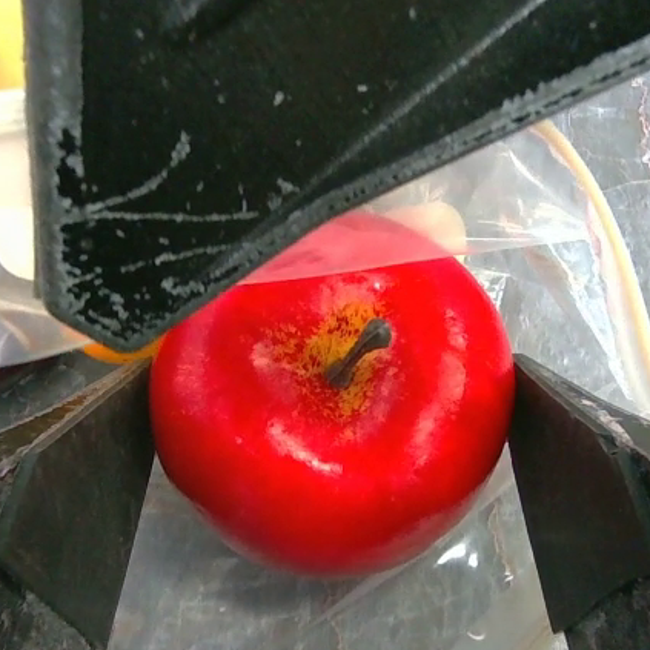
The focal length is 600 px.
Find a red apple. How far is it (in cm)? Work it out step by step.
Pixel: (332, 411)
Edge pixels: (198, 507), (492, 306)
Apparent size = √((492 - 198)² + (507 - 306)²) = 356 px
Physical size ≈ 7.3 cm
Distance = focal length · physical size / apparent size = 600 · 7.3 / 356 = 12.3 cm
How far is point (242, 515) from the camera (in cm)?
10.9
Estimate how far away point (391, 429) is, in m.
0.11
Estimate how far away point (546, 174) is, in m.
0.22
